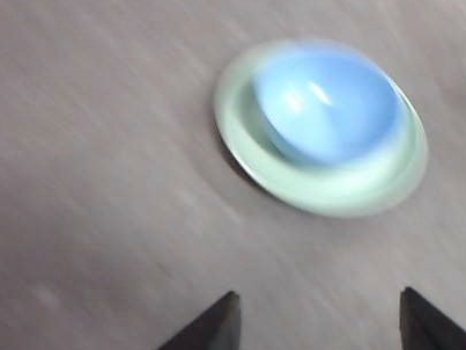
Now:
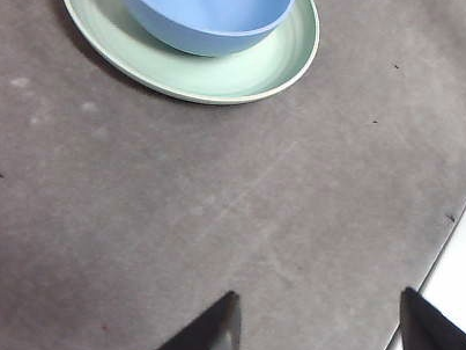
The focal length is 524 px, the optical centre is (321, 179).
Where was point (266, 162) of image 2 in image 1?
[369, 265]
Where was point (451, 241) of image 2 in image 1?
out of view
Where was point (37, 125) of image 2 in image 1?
[193, 228]
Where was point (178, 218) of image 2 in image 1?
[292, 312]
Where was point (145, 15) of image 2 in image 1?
[280, 142]
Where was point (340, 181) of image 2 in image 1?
[435, 286]
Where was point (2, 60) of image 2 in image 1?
[173, 175]
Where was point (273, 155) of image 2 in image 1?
[376, 259]
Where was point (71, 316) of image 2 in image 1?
out of view
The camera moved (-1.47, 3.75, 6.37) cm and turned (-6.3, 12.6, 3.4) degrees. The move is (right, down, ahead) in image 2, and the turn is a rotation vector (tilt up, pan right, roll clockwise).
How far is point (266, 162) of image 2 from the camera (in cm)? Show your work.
Same point in image 1: (369, 265)
Lens distortion: small
Corrected for the turn = (369, 265) rotated by (6.3, -12.6, -3.4) degrees = (257, 207)
Shift in y = 207 - 162 = 45 px
Pixels from centre = 207 - 179 = 28 px
Depth = (focal length * move down - pixels from centre * move ahead) / shift = (524 * 3.75 - 28 * 6.37) / 45 = (1965 - 178.36) / 45 = 1786.64 / 45 = 39.7 cm
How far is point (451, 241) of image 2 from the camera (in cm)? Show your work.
Same point in image 1: out of view, so can't triangulate
Depth by eye ~ 43.3 cm
